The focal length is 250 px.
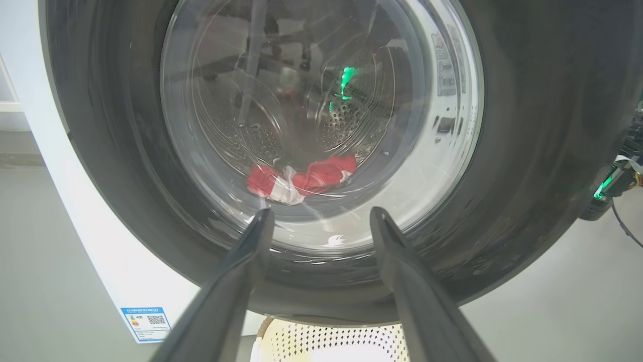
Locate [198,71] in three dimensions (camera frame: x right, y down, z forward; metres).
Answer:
(-0.146, -0.146, 0.283)

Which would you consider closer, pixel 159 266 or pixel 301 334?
pixel 159 266

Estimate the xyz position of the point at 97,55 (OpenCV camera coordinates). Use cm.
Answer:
(-20.0, -12.5, 20.4)

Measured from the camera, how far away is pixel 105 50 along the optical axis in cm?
20.7

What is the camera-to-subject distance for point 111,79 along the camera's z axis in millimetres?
221

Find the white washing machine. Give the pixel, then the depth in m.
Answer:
(101, 242), 0.339 m

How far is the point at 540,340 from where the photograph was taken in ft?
1.932

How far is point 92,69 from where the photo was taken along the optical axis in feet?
0.674

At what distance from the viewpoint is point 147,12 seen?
21.7 centimetres

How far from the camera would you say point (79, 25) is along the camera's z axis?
0.185 meters

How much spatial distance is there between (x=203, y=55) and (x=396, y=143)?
0.921ft

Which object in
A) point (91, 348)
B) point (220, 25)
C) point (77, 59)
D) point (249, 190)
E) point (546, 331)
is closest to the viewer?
point (77, 59)

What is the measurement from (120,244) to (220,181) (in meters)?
0.176

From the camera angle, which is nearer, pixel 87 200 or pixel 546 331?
pixel 87 200

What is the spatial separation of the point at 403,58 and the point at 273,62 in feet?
0.552

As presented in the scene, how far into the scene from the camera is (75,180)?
28.8cm

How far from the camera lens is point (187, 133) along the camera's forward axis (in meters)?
0.303

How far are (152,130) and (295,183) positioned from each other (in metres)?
0.207
